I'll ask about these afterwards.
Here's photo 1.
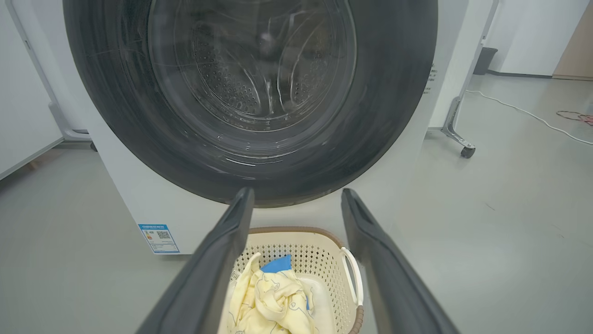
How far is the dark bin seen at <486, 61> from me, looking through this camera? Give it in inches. 109.2 inches
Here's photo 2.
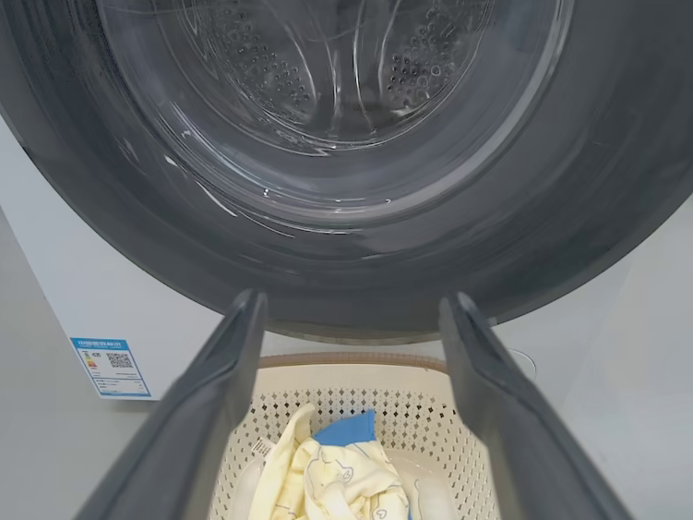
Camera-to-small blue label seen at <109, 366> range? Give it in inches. 20.8 inches
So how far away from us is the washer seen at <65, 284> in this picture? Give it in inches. 17.7 inches
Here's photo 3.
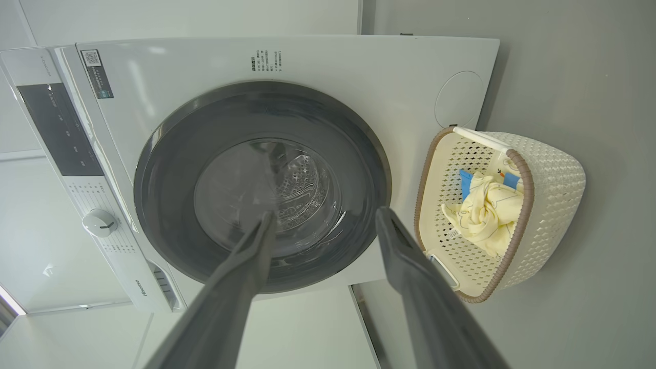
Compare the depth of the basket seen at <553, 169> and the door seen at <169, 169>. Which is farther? The door
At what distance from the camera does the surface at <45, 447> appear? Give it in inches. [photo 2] 21.7 inches
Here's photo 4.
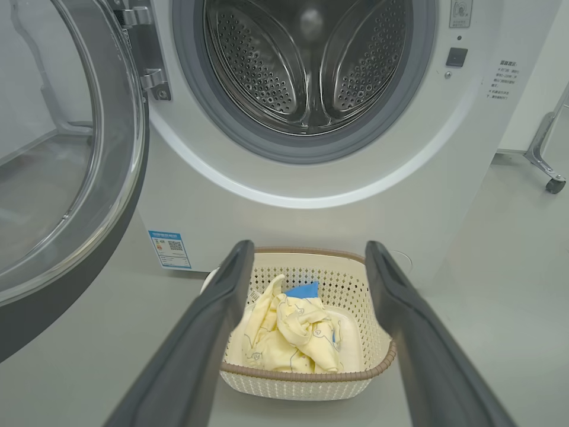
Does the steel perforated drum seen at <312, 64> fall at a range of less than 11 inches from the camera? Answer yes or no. No
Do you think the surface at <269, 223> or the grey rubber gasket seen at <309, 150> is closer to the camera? The grey rubber gasket seen at <309, 150>
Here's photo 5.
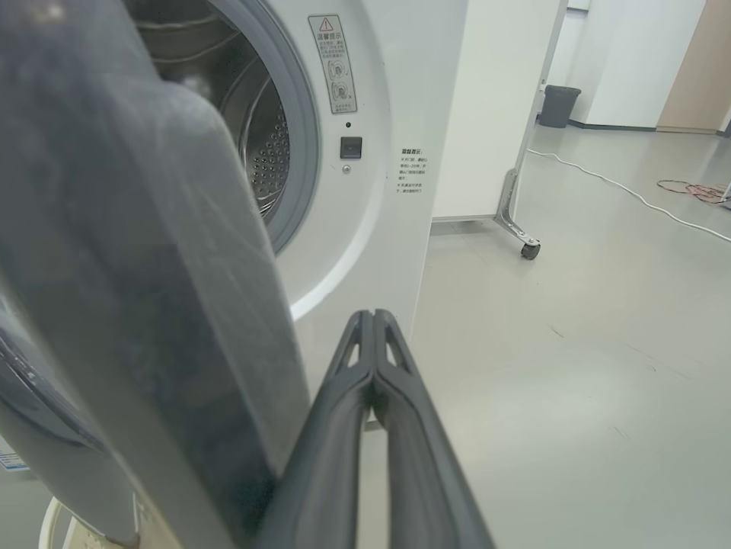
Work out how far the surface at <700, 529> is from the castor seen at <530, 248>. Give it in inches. 29.9 inches
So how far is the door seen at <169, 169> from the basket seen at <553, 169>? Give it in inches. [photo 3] 22.6 inches
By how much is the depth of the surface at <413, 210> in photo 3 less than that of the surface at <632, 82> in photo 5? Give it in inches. 91.9 inches
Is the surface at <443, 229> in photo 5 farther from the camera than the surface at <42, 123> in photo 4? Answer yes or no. Yes
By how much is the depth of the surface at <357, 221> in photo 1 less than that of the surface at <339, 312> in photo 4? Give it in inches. 19.4 inches
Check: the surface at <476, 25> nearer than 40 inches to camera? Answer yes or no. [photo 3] Yes
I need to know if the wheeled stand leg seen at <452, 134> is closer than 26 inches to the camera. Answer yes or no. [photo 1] No
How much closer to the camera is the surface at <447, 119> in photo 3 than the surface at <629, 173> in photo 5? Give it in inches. 59.5 inches
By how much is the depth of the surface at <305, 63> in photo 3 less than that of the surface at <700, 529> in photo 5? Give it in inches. 4.7 inches
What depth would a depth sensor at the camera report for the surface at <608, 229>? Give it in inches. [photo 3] 13.4 inches
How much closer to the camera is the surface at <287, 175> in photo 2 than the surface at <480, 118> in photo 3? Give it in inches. 6.3 inches
